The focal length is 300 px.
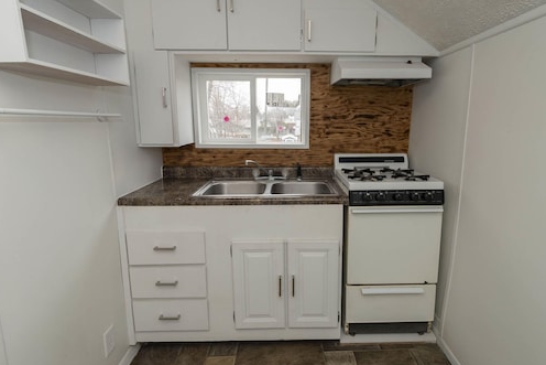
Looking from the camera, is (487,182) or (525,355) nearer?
(525,355)

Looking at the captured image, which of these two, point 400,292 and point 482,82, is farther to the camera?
point 400,292

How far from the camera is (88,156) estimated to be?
1594mm

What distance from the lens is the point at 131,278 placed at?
6.28 feet

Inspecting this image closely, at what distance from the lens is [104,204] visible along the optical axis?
5.67ft

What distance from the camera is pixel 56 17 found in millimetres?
1403

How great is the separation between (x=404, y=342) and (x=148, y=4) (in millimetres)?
2695

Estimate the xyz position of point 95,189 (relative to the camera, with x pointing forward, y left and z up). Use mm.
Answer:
(1652, 906, -34)

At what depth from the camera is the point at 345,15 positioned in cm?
187

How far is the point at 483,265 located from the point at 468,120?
2.57ft

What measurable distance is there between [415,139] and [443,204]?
0.71 meters

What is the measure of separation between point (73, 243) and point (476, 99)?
7.02ft

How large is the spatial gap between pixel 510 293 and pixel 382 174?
1044 millimetres

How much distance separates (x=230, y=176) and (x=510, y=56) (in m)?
1.97

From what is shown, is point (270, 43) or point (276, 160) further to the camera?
point (276, 160)

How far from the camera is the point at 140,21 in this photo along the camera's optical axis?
1.95 metres

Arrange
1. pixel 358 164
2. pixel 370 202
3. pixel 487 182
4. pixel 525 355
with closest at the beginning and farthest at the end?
pixel 525 355, pixel 487 182, pixel 370 202, pixel 358 164

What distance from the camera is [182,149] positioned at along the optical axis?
2.53 m

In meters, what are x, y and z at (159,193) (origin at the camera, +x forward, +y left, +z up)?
(1.97, 0.70, -0.07)

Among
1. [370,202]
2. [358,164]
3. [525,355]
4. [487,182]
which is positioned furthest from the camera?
[358,164]

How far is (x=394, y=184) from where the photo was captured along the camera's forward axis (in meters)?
1.76

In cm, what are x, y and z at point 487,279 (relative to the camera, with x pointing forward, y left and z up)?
(141, -109, -49)

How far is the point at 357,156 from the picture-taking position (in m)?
2.41
